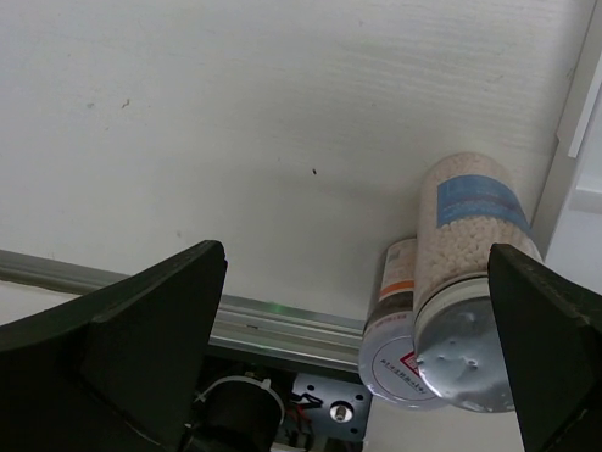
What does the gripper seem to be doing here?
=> Reaching for a container
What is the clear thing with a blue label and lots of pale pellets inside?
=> A jar of pellets
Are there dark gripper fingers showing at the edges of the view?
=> Yes, two of them
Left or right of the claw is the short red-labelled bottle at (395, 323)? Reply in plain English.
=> Relative to my fingers, the short red-labelled bottle at (395, 323) is on my right.
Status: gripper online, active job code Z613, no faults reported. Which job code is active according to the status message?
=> Z613
